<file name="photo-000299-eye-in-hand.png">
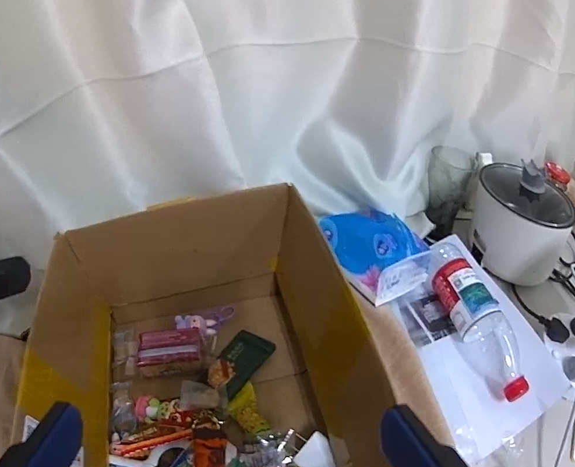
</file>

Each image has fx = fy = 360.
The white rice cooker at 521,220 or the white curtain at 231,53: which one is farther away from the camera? the white rice cooker
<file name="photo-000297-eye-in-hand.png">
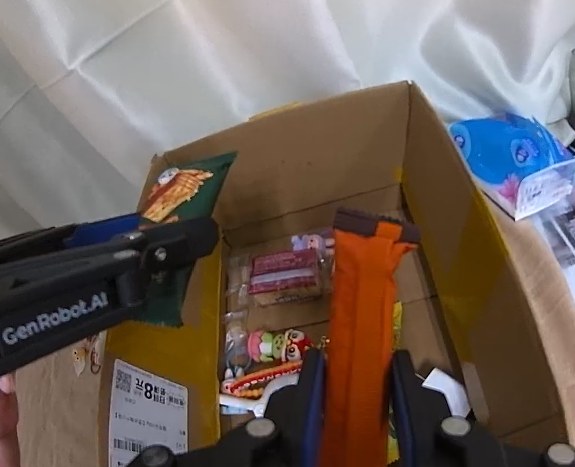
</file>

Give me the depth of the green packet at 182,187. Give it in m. about 0.178 m
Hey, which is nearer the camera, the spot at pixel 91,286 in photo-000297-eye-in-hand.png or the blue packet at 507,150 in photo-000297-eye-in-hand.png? the spot at pixel 91,286 in photo-000297-eye-in-hand.png
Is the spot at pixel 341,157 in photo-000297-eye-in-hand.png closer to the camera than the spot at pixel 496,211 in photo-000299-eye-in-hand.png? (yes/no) yes
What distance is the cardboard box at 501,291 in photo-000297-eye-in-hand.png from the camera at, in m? about 0.159 m
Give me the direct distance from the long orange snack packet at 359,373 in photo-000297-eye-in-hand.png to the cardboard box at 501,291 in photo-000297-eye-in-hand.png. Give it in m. about 0.105 m
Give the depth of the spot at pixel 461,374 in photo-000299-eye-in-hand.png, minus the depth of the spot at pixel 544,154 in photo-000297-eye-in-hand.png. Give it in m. 0.081 m
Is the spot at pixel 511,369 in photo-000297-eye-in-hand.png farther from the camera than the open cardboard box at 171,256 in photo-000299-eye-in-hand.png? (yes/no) no
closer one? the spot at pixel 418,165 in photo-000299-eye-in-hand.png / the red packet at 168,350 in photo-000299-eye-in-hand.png the red packet at 168,350 in photo-000299-eye-in-hand.png
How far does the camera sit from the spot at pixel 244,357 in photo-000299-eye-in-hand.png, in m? about 0.371 m
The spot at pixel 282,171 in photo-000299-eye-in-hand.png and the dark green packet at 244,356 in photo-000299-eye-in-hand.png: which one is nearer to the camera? the dark green packet at 244,356 in photo-000299-eye-in-hand.png
